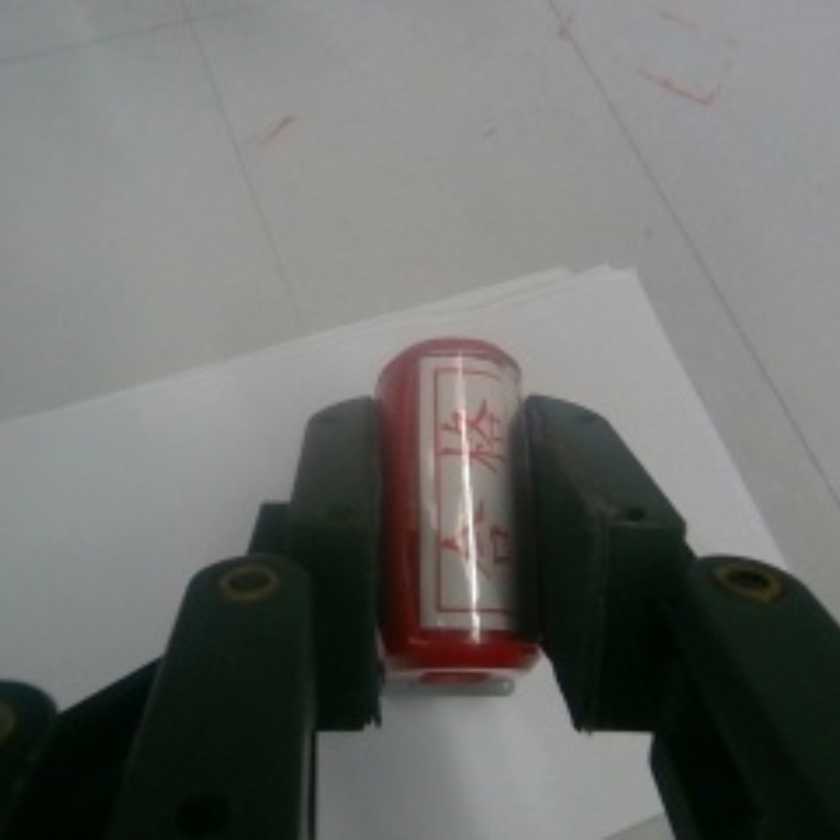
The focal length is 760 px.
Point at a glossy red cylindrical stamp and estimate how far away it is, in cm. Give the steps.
Location: (453, 547)
Endpoints: (440, 340), (462, 683)
Size in pixels = sqrt((462 - 440)^2 + (683 - 340)^2) = 344 px
Real size: about 4.3 cm
Depth = focal length * real size / size in pixels = 760 * 4.3 / 344 = 9.5 cm
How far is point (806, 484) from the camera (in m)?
0.156
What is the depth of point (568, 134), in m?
0.184
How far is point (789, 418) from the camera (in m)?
0.161
